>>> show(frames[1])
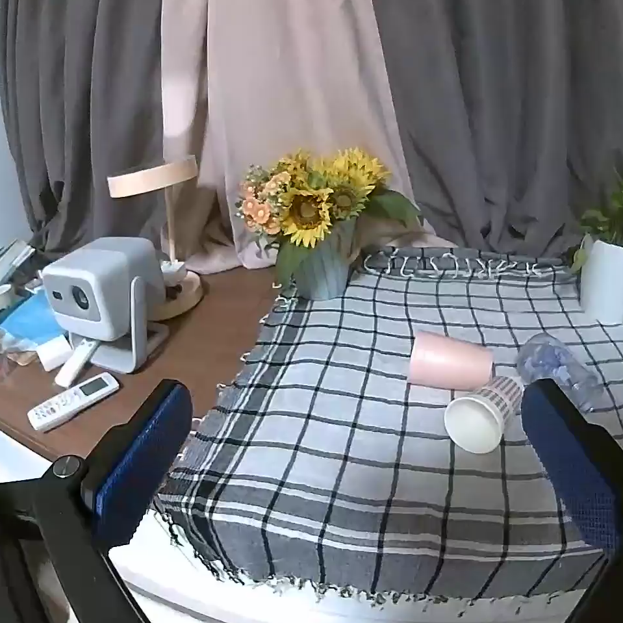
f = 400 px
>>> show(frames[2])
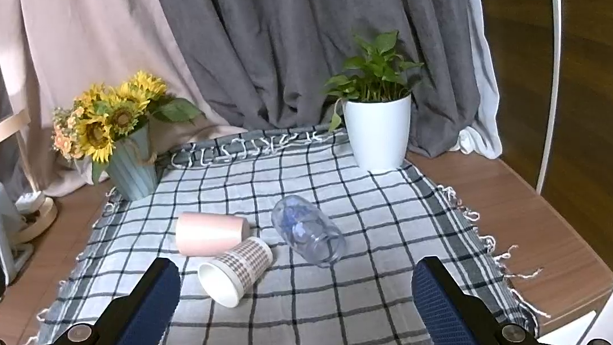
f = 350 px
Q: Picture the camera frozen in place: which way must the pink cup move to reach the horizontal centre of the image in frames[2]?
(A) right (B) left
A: (A)
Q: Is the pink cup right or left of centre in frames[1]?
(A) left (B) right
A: (B)
